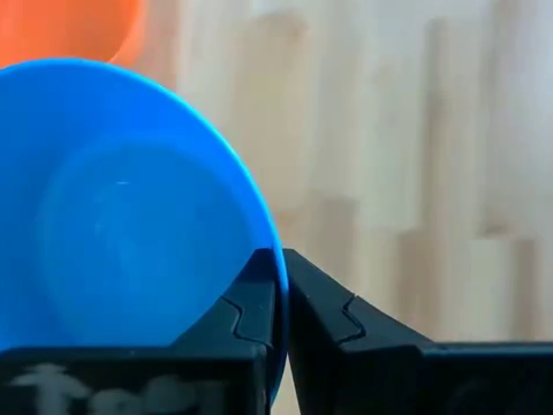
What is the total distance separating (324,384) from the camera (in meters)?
0.07

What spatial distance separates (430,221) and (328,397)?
0.746 ft

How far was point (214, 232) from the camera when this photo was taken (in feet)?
0.46

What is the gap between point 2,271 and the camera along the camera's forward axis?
0.13 metres

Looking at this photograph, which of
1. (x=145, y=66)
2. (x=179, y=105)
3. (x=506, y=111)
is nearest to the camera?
(x=179, y=105)

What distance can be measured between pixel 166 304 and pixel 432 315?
0.650ft

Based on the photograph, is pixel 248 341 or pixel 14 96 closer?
pixel 248 341

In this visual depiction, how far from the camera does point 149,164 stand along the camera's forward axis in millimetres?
134

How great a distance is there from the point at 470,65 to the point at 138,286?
271 millimetres

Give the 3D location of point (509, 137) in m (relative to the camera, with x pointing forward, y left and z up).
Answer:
(0.278, -0.166, 0.050)

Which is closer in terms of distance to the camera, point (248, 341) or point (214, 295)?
point (248, 341)

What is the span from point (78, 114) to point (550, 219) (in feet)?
1.00

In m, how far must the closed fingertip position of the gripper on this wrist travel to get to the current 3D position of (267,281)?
0.03

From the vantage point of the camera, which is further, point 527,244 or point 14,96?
point 527,244

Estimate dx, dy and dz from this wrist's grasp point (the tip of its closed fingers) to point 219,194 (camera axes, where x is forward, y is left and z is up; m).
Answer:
(0.026, 0.023, 0.023)

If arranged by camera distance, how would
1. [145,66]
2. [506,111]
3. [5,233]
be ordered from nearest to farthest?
1. [5,233]
2. [145,66]
3. [506,111]

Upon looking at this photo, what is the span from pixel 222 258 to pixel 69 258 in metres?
0.06

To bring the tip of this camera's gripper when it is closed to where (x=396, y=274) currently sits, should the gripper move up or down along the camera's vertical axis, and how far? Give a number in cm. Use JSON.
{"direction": "down", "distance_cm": 2.9}

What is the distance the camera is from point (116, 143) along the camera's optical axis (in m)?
0.13

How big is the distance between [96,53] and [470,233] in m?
0.29

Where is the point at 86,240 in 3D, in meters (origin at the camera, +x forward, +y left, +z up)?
(0.140, 0.074, -0.013)

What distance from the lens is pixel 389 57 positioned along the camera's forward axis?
10.74 inches

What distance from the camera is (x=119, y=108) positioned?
116 mm

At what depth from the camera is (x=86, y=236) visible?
0.458ft

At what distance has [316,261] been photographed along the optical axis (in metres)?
0.26

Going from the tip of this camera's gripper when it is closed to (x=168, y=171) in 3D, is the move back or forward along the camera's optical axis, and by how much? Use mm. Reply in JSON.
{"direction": "forward", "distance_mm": 25}

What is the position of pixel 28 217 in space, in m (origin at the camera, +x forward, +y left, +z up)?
(0.134, 0.093, -0.004)
